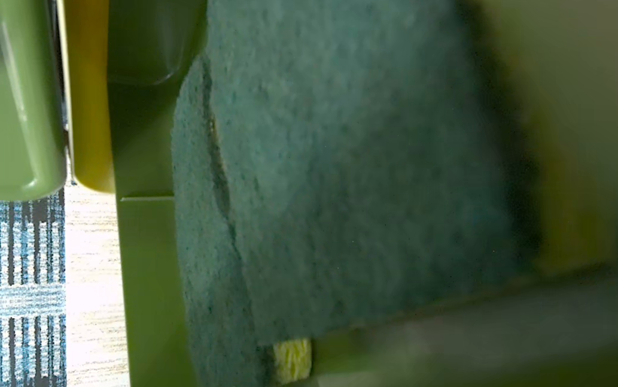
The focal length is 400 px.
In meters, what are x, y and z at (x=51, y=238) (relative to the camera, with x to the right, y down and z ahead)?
(-0.309, 0.049, 0.433)

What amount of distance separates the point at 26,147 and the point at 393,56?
0.156 metres

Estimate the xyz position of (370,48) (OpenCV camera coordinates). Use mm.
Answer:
(9, -21, 70)

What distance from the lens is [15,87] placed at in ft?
0.414

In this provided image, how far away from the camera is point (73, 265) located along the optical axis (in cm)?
44.3

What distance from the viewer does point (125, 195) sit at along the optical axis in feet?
0.656

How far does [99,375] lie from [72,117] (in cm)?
40.6

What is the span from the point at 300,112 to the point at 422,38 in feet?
0.087

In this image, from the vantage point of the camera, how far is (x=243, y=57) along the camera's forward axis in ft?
0.328

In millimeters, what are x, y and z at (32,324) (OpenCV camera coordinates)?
(-330, 145, 417)

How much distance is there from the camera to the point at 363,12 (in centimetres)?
7.0

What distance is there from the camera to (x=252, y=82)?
0.098 meters

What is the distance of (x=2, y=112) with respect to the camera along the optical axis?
133 millimetres

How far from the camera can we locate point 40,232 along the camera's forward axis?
42.7cm

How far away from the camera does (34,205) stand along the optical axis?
1.393 feet
